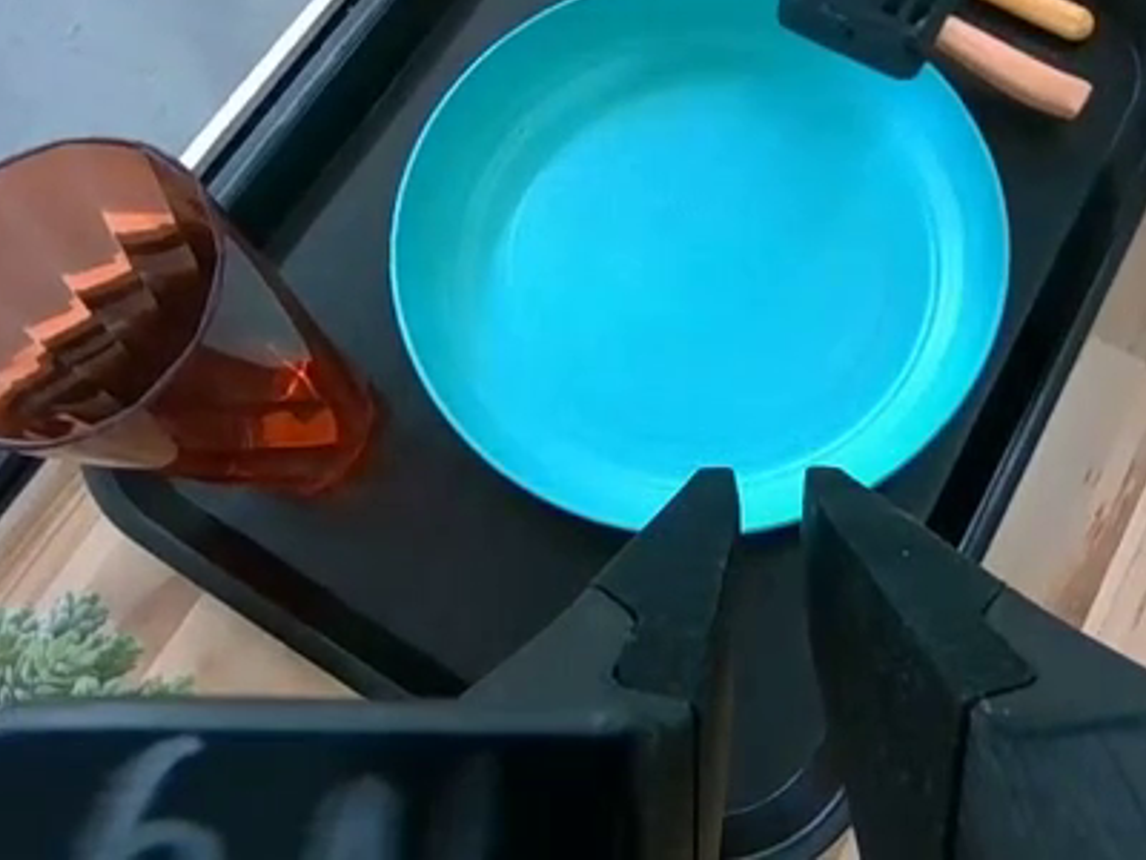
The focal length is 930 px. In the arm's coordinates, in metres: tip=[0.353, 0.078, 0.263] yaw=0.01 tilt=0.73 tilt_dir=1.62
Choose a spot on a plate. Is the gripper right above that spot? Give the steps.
Plate: pixel (703, 259)
Where the gripper would land: (752, 657)
Error right in the picture ~ -0.017 m
Error up in the picture ~ 0.167 m
Picture right, in the arm's axes = (cos(yaw), sin(yaw)) = (cos(0.01), sin(0.01)) = (1.000, 0.010)
Picture up, in the arm's axes = (-sin(yaw), cos(yaw)) = (-0.010, 1.000)
Move = error right * picture right + error up * picture up = -0.017 * (1.000, 0.010) + 0.167 * (-0.010, 1.000) = (-0.019, 0.167) m
Target = tip + move = (0.353, 0.078) + (-0.019, 0.167) = (0.334, 0.245) m
Length of the move = sqrt((-0.019)**2 + 0.167**2) = 0.168 m
Lined up (within 0.02 m)? 0.168 >= 0.02, so no
